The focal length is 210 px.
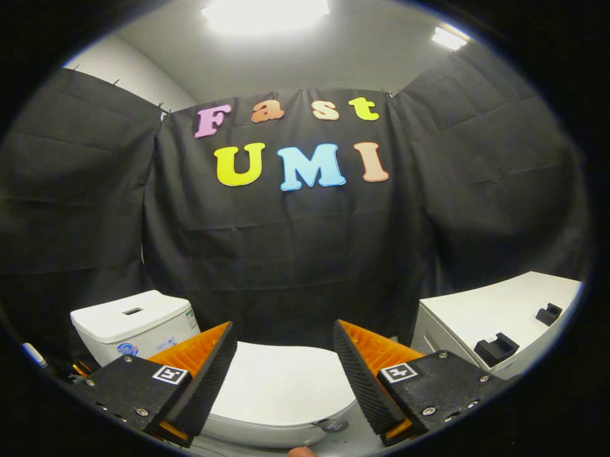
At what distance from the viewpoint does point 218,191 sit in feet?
3.498

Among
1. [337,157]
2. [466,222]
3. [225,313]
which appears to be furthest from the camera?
[337,157]

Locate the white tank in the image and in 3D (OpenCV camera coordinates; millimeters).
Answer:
(131,320), at (-383, 233, 295)

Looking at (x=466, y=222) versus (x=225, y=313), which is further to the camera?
(x=225, y=313)

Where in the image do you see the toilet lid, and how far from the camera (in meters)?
[283,388], 0.296 meters

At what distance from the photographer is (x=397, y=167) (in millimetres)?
1133

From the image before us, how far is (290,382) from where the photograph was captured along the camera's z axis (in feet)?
1.042

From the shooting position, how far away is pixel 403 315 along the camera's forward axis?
3.569 ft

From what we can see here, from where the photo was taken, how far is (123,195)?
0.783 m

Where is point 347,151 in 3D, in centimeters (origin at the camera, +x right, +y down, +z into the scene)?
(26.0, -52.5, 114.3)

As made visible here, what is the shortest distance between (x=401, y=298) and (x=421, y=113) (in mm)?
1352

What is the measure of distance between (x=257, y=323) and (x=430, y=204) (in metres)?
1.201

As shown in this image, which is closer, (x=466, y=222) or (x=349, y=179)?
(x=466, y=222)

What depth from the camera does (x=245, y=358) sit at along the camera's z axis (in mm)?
406

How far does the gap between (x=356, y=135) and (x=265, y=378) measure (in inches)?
54.87

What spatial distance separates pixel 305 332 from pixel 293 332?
0.070 metres

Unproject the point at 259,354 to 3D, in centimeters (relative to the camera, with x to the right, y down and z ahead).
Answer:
(-11.0, 36.8, 42.9)

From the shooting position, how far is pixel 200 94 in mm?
1909

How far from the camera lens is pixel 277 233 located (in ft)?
3.519
